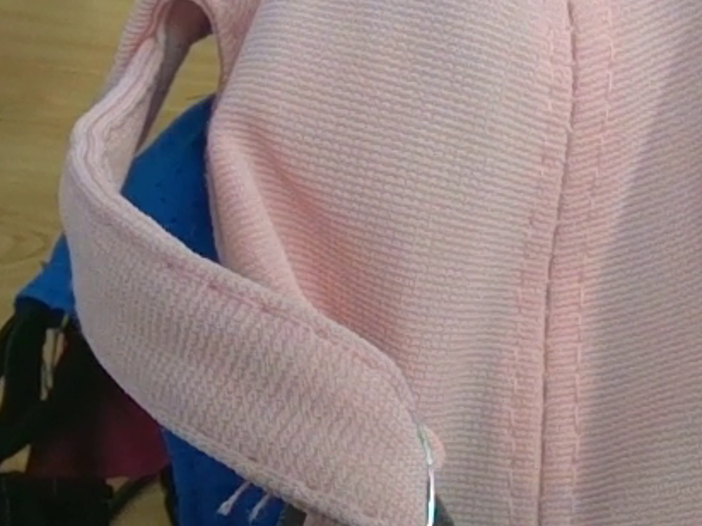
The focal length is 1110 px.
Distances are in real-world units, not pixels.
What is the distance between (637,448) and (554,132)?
41mm

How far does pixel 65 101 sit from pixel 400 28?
35.4 cm

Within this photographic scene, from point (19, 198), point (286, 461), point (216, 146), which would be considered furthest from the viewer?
point (19, 198)

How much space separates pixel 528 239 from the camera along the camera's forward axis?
0.435 ft

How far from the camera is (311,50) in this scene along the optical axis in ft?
0.43

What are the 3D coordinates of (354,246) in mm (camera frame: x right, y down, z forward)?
(0, -2, 131)

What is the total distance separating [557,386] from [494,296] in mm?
15

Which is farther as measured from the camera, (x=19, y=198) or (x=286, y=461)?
(x=19, y=198)

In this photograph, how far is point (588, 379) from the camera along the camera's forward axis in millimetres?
138

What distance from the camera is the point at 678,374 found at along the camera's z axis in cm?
13.6

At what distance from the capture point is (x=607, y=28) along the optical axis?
13.6 centimetres

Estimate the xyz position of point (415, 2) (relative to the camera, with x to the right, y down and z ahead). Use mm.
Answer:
(8, -30, 131)

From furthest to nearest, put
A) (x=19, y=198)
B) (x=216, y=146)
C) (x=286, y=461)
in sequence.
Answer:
(x=19, y=198) → (x=216, y=146) → (x=286, y=461)

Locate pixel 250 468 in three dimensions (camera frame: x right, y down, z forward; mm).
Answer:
(-10, 21, 113)

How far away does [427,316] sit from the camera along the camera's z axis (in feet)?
0.43

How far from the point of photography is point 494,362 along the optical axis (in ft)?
0.44

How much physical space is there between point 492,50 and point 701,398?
4.9 cm

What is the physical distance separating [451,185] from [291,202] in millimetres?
19

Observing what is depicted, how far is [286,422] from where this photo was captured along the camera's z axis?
0.367 ft

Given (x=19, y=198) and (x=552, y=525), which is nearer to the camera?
(x=552, y=525)

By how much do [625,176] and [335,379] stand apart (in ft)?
0.16

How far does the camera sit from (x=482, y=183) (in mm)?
130
